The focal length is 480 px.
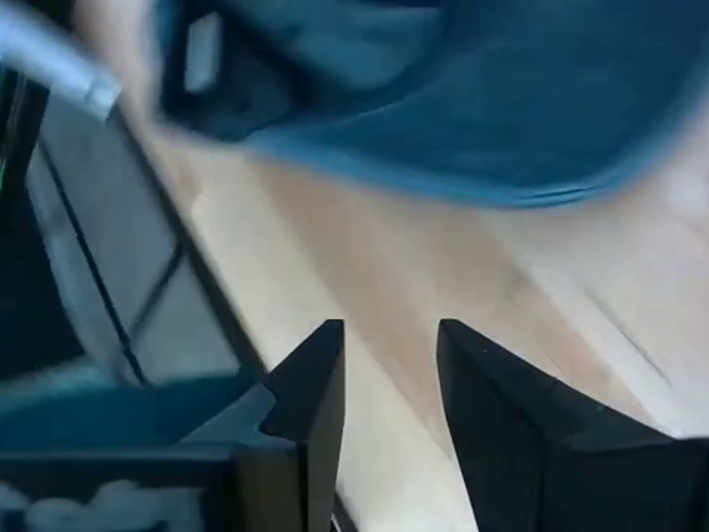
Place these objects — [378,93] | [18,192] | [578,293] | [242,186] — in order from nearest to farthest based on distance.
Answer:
[578,293], [378,93], [242,186], [18,192]

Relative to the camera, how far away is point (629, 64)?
14.1 centimetres

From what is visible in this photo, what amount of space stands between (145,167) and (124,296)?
0.341 ft

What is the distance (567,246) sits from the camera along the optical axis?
0.159 m

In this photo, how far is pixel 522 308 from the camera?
0.170 metres

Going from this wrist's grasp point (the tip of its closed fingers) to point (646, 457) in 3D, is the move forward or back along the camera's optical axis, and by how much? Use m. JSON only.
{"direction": "back", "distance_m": 0.064}

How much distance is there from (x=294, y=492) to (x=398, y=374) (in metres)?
0.159

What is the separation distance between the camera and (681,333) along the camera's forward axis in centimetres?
14.0

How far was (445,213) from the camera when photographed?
18.7cm

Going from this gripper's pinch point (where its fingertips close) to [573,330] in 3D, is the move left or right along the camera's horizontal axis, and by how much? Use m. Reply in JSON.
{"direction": "right", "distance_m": 0.062}

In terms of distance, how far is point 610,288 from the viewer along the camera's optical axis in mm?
151

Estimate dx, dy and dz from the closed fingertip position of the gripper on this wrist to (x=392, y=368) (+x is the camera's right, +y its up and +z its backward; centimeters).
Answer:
(0.5, -2.6, -10.0)

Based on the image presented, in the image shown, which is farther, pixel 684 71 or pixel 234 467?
pixel 684 71

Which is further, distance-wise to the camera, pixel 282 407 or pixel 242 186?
pixel 242 186

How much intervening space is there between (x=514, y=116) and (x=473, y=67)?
0.025m

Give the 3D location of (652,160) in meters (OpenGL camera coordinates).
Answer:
(0.088, 0.031, -0.141)

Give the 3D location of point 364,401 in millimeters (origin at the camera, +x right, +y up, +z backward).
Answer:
(4, -62, -221)

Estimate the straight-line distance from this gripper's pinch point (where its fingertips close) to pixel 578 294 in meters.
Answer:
0.080

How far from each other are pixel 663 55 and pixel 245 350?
0.233 metres

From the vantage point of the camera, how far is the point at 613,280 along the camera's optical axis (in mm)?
151

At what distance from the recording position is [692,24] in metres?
0.131

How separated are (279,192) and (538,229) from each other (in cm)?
13.4

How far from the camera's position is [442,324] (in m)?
0.104

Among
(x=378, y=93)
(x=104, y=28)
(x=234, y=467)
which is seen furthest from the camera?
(x=104, y=28)

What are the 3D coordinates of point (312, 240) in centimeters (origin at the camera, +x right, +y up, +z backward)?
(-2.0, 1.3, -23.6)

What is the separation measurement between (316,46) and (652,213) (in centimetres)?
14.6
